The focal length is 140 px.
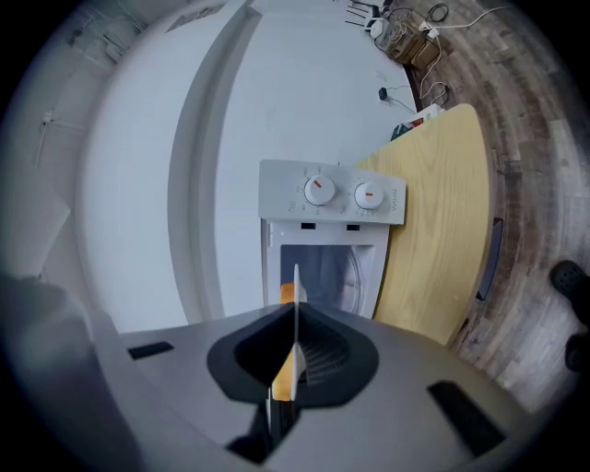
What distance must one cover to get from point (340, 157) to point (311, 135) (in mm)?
193

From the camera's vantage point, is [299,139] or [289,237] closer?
[289,237]

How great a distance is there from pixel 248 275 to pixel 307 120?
0.898 metres

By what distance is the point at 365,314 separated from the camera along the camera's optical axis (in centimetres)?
27.7

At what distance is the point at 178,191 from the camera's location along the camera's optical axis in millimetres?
548

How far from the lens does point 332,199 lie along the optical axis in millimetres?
188

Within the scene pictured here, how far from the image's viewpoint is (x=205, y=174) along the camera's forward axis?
0.631 meters

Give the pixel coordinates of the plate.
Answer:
(296, 303)

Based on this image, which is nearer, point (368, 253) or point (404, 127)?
point (368, 253)

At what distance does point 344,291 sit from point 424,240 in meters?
0.250

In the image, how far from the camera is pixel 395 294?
23.7 centimetres

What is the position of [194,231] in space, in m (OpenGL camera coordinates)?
(-0.577, 0.021, -0.677)

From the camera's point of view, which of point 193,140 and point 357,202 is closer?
point 357,202

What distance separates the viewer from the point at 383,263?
25.9 cm

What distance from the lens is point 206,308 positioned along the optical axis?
2.478ft

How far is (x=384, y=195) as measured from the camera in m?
0.200

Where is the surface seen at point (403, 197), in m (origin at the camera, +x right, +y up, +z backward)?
(0.186, 0.067, -0.205)

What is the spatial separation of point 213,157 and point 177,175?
20.9 centimetres
